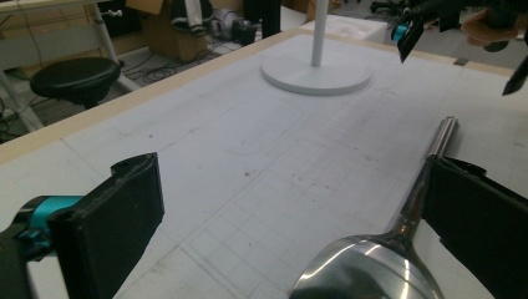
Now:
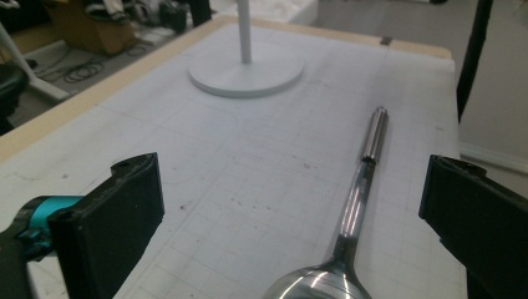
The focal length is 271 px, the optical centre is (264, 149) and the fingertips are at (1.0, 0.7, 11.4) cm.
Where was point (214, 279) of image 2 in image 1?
[271, 236]
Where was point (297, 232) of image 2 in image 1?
[353, 211]
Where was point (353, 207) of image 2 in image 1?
[414, 198]
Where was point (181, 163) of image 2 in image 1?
[248, 140]
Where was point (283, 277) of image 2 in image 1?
[335, 241]
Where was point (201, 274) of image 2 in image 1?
[259, 229]
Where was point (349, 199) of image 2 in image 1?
[409, 192]
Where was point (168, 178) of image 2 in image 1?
[236, 150]
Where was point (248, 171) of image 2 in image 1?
[310, 154]
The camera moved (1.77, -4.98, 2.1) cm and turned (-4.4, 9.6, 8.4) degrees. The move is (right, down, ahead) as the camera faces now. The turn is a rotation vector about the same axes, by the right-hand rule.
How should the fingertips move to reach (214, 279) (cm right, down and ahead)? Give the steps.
In image 1: (271, 236)
Lens distortion: small
With the camera's turn undone = (271, 236) rotated by (4.4, -9.6, -8.4) degrees = (237, 215)
Shift in y = 215 − 279 = -64 px
Pixels from centre = 215 − 149 = 66 px
Depth = (focal length × move down − pixels from centre × move ahead) ÷ shift = (271 × (-4.98) − 66 × 2.1) ÷ (-64) = (-1349.58 − 138.6) ÷ (-64) = -1488.18 ÷ (-64) = 23.3 cm
Right of the camera = (x − centre x) × depth ÷ focal length = (214 − 264) × 23.3 ÷ 271 = -4.3 cm
Down from the camera = (y − centre y) × depth ÷ focal length = (279 − 149) × 23.3 ÷ 271 = 11.2 cm
From the fingertips = (right, down, depth) − fingertips = (-4.3, 11.2, 23.3) − (1.0, 0.7, 11.4) = (-5.3, 10.5, 11.9) cm
Would closing now pinch that exact spot? no
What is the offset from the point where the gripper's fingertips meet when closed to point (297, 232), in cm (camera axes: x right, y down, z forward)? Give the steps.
In image 1: (353, 211)
Lens distortion: small
With the camera's turn undone = (353, 211) rotated by (4.4, -9.6, -8.4) degrees = (310, 178)
Shift in y = 178 − 232 = -54 px
Pixels from centre = 178 − 149 = 29 px
Depth = (focal length × move down − pixels from centre × move ahead) ÷ shift = (271 × (-4.98) − 29 × 2.1) ÷ (-54) = (-1349.58 − 60.9) ÷ (-54) = -1410.48 ÷ (-54) = 26.1 cm
Right of the camera = (x − centre x) × depth ÷ focal length = (297 − 264) × 26.1 ÷ 271 = 3.2 cm
Down from the camera = (y − centre y) × depth ÷ focal length = (232 − 149) × 26.1 ÷ 271 = 8.0 cm
From the fingertips = (right, down, depth) − fingertips = (3.2, 8.0, 26.1) − (1.0, 0.7, 11.4) = (2.2, 7.3, 14.7) cm
Would closing now pinch that exact spot? no
